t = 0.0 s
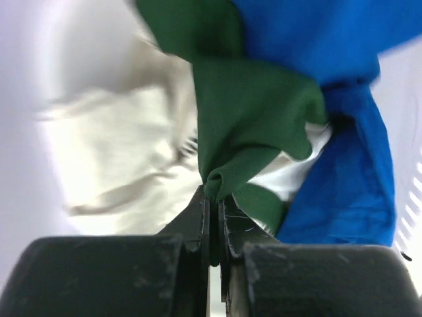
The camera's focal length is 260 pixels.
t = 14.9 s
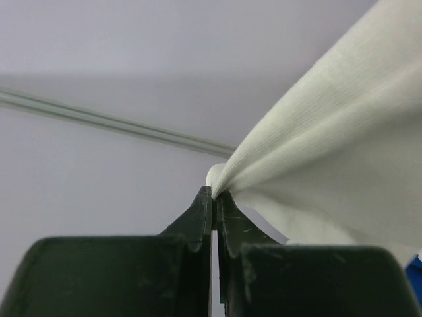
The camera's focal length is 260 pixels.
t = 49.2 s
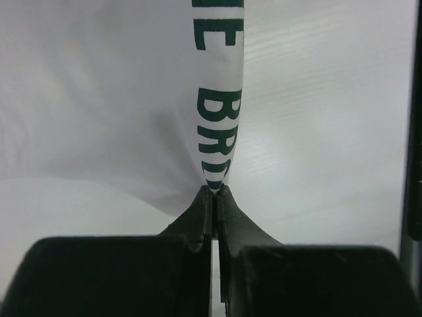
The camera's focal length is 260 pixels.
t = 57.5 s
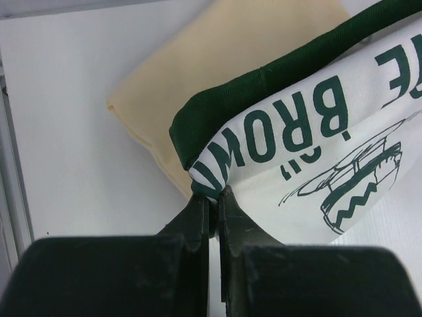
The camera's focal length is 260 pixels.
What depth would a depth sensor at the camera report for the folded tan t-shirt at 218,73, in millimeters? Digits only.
256
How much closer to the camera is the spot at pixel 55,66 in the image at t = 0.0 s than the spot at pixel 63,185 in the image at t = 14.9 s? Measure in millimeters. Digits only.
283
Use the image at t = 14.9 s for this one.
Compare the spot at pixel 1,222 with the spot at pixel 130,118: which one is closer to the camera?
spot at pixel 1,222
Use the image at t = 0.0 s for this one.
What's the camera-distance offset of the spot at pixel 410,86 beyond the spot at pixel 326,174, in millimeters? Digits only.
62
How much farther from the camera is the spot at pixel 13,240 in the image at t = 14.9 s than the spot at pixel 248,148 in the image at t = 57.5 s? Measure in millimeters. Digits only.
267
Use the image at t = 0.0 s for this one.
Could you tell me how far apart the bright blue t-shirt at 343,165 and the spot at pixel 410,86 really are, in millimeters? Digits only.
144
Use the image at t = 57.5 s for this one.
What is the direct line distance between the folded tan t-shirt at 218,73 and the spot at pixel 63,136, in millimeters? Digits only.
192
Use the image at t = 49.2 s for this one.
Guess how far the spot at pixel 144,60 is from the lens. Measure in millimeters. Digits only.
191
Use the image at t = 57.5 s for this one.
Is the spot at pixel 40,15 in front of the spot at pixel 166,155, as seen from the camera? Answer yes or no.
No
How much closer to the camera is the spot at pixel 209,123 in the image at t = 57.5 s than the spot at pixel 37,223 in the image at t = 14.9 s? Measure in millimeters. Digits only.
297
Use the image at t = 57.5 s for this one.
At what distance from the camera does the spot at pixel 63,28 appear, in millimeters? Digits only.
297
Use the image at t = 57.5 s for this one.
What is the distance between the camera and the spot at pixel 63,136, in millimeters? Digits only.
294
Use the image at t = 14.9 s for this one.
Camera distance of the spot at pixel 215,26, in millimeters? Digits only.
572
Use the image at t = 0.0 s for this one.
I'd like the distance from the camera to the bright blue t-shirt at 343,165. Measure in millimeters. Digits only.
185
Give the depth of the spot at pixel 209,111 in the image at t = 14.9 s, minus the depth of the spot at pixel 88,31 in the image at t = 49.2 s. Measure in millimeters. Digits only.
561
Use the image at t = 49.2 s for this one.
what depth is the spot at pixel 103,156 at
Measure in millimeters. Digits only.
223
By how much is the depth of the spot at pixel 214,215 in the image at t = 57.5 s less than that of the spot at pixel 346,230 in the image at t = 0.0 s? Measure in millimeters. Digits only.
79
